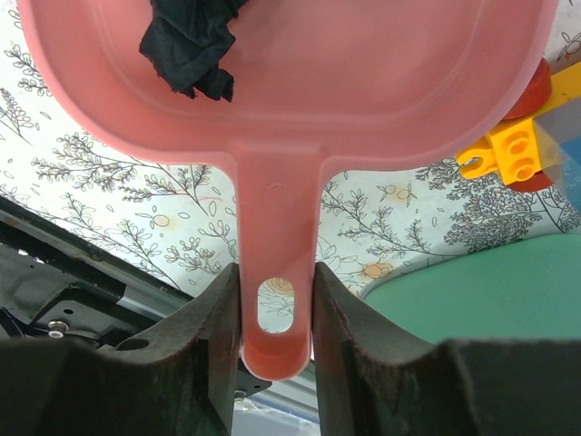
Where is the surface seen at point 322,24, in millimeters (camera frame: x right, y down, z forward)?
(11, -67, 137)

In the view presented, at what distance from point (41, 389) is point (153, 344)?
0.042 meters

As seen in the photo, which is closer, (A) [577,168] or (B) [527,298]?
(A) [577,168]

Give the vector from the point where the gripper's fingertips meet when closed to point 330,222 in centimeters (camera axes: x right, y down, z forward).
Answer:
(2.9, -1.7, 8.4)

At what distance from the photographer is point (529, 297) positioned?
0.226m

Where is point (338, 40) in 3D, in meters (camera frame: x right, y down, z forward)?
(0.017, -0.062, 0.138)

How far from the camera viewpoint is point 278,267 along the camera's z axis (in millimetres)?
128

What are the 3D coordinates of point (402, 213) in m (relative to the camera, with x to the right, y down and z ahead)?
(0.065, -0.003, 0.232)

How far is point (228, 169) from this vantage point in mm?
117

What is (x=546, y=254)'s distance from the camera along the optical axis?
0.243 metres

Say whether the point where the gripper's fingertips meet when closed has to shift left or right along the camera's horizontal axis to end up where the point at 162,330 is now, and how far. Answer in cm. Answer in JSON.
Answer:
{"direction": "left", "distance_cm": 2.2}

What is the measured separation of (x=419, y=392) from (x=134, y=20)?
0.132 metres

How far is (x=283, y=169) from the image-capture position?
0.117 meters

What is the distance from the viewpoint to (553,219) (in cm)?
24.5

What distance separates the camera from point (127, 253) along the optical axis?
0.782ft

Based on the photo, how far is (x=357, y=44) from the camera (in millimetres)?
138

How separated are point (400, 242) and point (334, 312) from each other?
0.166 meters

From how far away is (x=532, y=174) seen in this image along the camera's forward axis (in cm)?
17.6

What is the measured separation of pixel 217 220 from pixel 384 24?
0.441 ft

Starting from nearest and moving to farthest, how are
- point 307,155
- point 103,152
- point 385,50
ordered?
point 307,155
point 385,50
point 103,152

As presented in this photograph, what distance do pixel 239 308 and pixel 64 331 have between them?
0.717 feet

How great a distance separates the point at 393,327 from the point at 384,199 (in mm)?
144

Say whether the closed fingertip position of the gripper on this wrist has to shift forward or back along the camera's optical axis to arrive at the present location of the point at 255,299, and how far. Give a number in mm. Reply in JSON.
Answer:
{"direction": "back", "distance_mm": 18}

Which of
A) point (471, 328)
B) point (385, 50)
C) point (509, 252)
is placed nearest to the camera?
point (385, 50)

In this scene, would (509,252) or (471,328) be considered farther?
(509,252)

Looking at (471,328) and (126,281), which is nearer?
(471,328)

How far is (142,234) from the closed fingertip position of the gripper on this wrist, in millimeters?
114
